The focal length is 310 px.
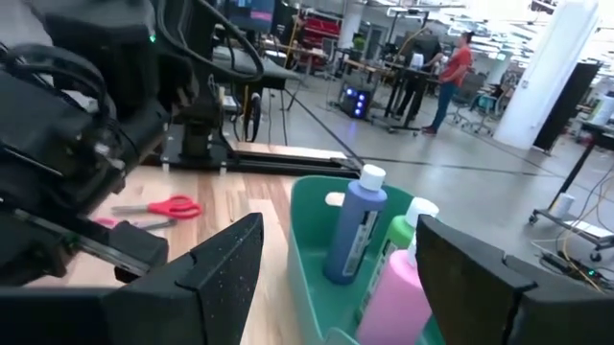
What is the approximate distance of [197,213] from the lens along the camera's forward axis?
1.593 ft

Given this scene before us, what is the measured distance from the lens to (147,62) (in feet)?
0.719

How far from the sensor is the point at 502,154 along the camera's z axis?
4958 millimetres

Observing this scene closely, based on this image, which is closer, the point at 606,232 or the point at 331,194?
the point at 331,194

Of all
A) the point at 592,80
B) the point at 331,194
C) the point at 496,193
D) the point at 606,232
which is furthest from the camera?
the point at 592,80

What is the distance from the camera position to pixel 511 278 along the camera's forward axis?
6.2cm

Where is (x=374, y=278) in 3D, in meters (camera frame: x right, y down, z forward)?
(0.074, 0.115, 0.339)

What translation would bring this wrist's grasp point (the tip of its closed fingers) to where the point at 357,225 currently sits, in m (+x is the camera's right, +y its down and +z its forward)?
(0.050, 0.045, 0.268)

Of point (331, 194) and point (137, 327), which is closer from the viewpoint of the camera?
point (137, 327)

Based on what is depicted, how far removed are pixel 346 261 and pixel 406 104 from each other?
4.712 m

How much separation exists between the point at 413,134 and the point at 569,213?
2231mm

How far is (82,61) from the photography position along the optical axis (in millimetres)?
191

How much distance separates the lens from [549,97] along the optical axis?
185.91 inches

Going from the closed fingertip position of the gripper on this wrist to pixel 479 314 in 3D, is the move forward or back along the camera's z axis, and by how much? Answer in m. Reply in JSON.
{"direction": "back", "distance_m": 0.040}

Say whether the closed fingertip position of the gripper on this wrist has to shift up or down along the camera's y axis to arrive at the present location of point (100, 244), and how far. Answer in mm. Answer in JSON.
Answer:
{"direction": "down", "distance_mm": 26}

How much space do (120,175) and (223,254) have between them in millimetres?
195

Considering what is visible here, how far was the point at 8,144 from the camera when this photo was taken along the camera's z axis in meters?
0.152

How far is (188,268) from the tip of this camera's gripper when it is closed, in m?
0.056

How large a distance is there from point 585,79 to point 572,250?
3.733 meters

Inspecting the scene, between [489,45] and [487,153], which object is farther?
[489,45]

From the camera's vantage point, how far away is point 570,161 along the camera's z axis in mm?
5162

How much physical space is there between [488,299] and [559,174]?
5.890m

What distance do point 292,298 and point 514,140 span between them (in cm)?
593.1

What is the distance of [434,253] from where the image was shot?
8.7cm

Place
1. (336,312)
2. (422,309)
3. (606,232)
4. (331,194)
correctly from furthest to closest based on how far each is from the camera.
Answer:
(606,232)
(331,194)
(336,312)
(422,309)

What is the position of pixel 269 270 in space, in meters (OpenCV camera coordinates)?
(-0.051, 0.131, 0.416)

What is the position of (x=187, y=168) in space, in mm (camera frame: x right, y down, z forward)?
(-234, -10, 605)
